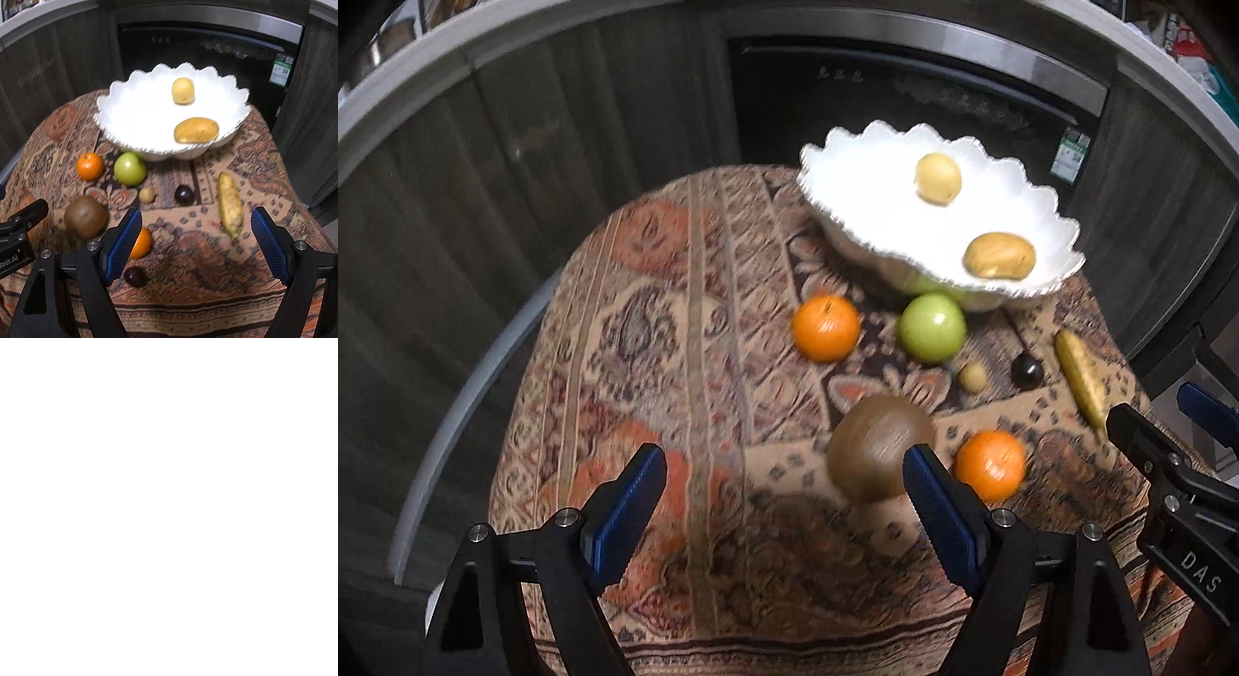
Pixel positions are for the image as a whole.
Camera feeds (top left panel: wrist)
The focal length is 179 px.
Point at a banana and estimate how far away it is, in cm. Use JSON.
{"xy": [229, 203], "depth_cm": 21.9}
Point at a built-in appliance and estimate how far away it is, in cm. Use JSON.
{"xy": [207, 46], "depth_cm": 41.5}
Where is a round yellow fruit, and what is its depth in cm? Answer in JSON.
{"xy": [183, 90], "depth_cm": 35.2}
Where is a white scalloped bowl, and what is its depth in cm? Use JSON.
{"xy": [124, 113], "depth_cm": 33.2}
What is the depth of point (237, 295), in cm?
16.3
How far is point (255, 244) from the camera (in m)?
0.206
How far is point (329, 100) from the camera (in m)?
0.349
